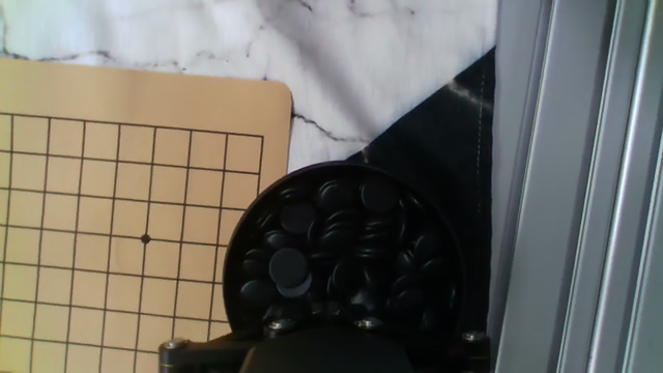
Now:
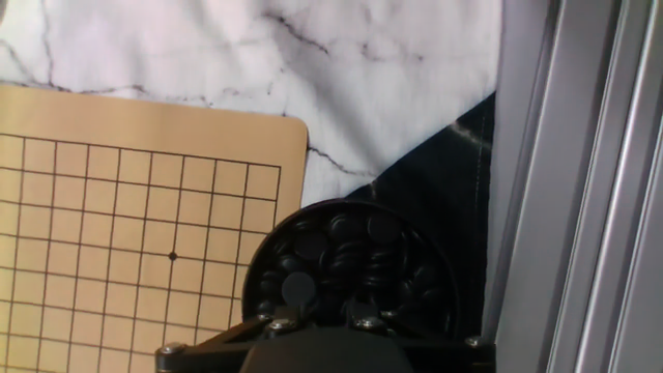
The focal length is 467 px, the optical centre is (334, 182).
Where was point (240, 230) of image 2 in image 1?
[220, 208]
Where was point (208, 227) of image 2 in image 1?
[184, 205]
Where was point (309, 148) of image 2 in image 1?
[293, 115]
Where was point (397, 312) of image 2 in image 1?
[395, 290]
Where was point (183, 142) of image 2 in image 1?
[155, 112]
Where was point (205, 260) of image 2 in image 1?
[182, 242]
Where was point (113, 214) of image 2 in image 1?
[78, 195]
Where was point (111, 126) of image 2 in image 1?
[73, 97]
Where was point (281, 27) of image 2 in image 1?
out of view
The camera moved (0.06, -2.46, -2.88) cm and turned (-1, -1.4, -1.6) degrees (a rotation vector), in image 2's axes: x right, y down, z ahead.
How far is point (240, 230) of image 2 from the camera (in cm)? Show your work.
Same point in image 1: (220, 208)
Lens distortion: small
With the camera's turn undone = (220, 208) rotated by (1, 1.4, 1.6) degrees = (232, 197)
Parallax in y = 197 − 230 = -33 px
Pixels from centre = 197 − 182 = 15 px
Depth = (focal length × move down − pixels from centre × move ahead) / parallax = (467 × (-2.46) − 15 × (-2.88)) / (-33) = (-1148.82 − (-43.2)) / (-33) = -1105.62 / (-33) = 33.5 cm
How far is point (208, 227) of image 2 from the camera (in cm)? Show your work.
Same point in image 1: (184, 205)
Lens distortion: small
With the camera's turn undone = (184, 205) rotated by (1, 1.4, 1.6) degrees = (196, 193)
Parallax in y = 193 − 227 = -34 px
Pixels from centre = 193 − 182 = 11 px
Depth = (focal length × move down − pixels from centre × move ahead) / parallax = (467 × (-2.46) − 11 × (-2.88)) / (-34) = (-1148.82 − (-31.68)) / (-34) = -1117.14 / (-34) = 32.9 cm
